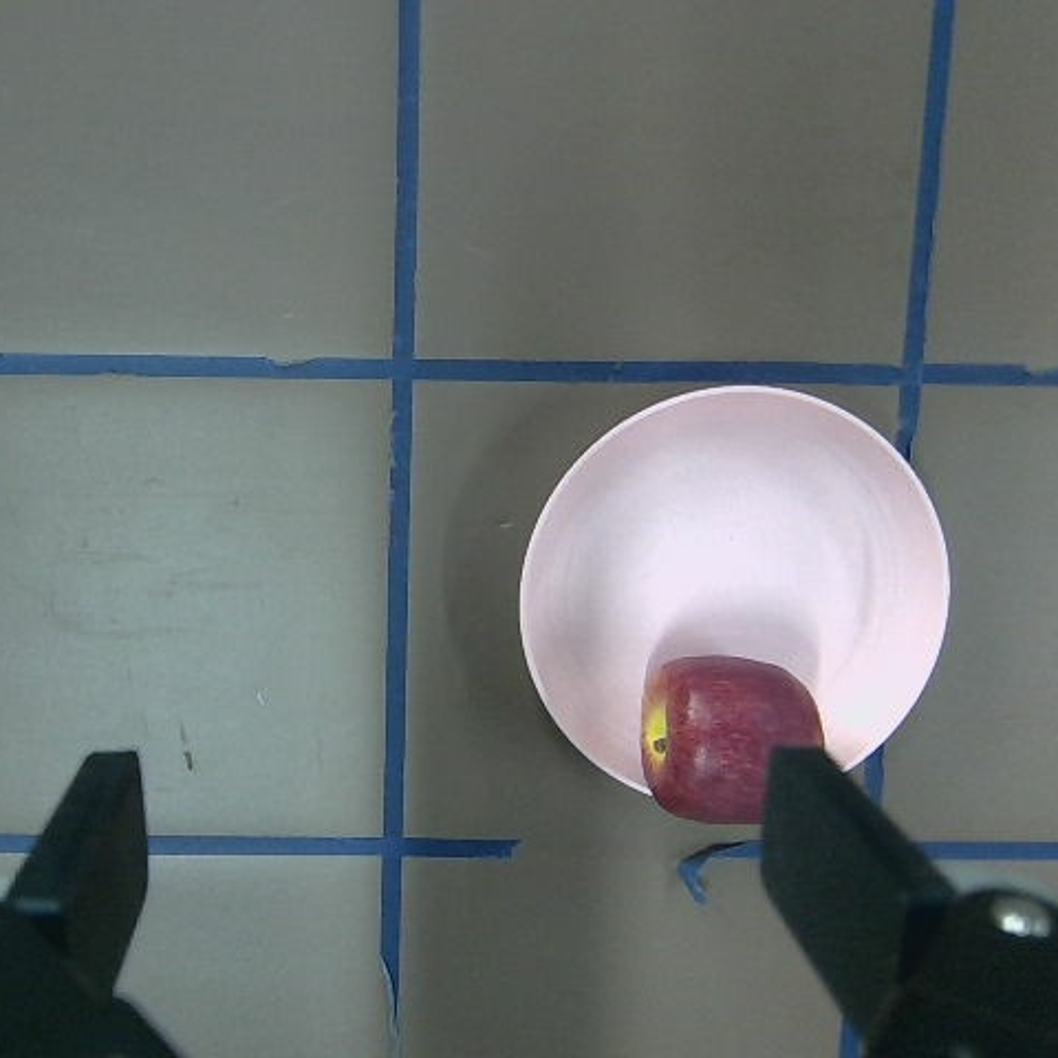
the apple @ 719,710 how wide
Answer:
about 3.0 inches
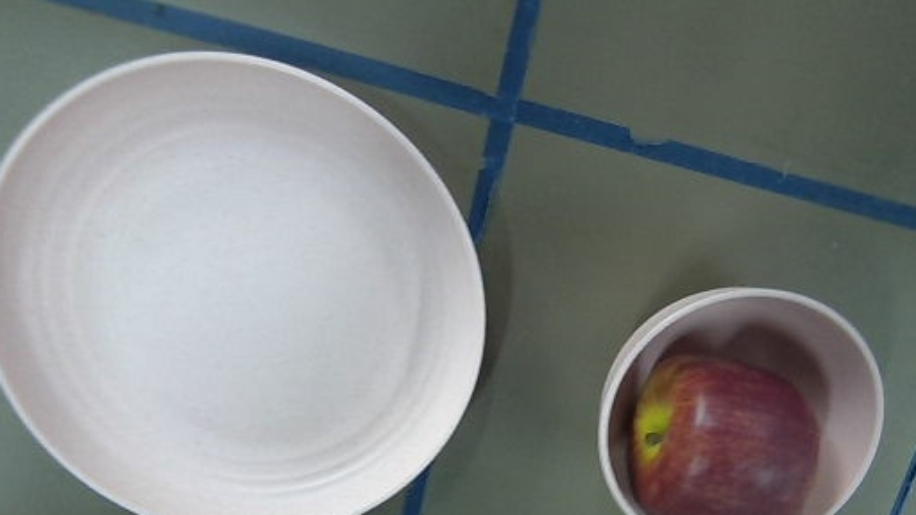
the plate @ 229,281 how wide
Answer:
about 7.9 inches
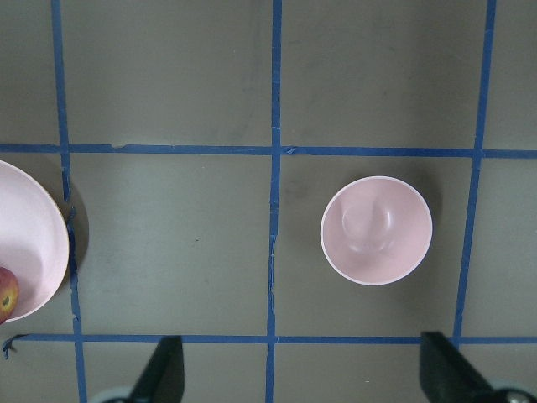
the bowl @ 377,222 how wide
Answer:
about 4.6 inches
